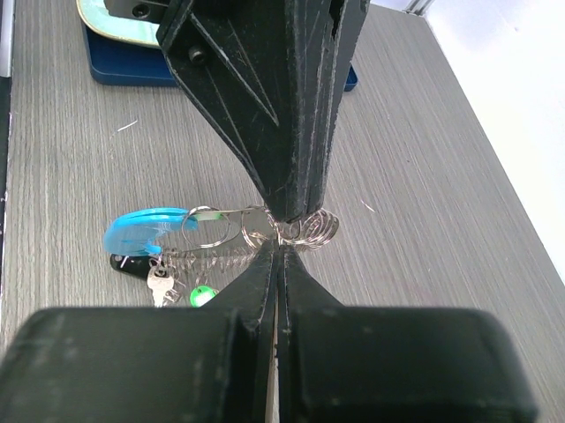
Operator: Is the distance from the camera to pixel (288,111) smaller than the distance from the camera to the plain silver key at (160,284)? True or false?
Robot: True.
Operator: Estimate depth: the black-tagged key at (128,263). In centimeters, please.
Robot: 29.3 centimeters.
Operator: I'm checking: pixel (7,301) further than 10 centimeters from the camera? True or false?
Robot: True.
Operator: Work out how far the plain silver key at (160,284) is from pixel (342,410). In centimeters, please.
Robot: 29.7 centimeters.
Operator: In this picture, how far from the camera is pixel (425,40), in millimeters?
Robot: 685 millimeters.
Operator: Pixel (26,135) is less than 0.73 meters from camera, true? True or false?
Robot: True.
